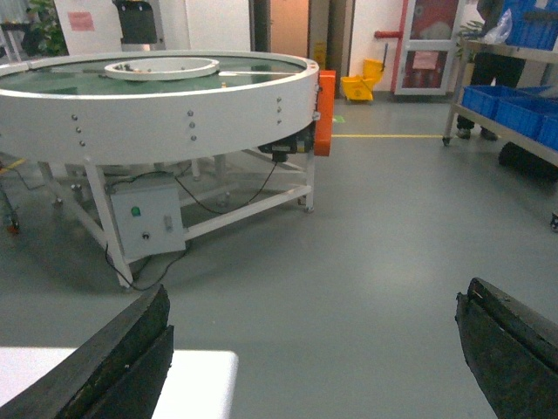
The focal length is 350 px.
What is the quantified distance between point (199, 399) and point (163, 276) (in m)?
1.384

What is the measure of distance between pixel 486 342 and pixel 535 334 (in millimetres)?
16

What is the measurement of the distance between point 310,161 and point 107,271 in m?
1.183

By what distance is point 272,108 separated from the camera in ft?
4.649

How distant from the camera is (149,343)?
0.086 metres

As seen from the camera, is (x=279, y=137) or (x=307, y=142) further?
(x=307, y=142)

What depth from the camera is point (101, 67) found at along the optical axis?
80.12 inches

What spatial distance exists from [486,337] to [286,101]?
1.471 metres

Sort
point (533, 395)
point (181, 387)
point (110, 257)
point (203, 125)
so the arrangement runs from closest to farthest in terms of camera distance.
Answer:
point (533, 395), point (181, 387), point (203, 125), point (110, 257)

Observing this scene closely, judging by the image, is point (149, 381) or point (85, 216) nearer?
point (149, 381)

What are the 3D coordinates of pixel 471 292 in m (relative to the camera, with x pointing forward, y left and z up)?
(0.095, -0.050, -0.020)

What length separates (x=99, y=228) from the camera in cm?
167.4

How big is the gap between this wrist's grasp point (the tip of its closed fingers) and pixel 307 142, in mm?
1759

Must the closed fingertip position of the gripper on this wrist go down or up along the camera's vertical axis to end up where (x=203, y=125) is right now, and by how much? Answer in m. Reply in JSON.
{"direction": "up", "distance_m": 0.357}

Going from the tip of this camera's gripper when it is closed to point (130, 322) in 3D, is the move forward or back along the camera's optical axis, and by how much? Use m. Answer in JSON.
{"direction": "back", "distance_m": 0.020}

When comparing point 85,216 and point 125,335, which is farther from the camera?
point 85,216

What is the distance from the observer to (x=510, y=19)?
2.447 meters

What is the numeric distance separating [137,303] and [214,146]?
128.4cm

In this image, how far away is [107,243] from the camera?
1539mm

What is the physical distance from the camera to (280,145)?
5.976 ft

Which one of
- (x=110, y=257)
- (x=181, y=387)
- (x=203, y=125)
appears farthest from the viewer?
(x=110, y=257)

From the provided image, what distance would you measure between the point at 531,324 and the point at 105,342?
9.6 cm

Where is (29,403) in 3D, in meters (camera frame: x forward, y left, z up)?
(0.066, 0.048, -0.035)

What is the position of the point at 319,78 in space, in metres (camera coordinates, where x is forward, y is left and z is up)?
(1.765, -0.165, 0.704)

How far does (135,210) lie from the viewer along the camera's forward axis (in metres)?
1.381

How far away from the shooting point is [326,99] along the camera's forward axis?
1.782 meters

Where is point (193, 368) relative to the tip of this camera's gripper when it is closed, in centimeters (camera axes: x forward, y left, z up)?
(26.1, 10.4, -13.2)
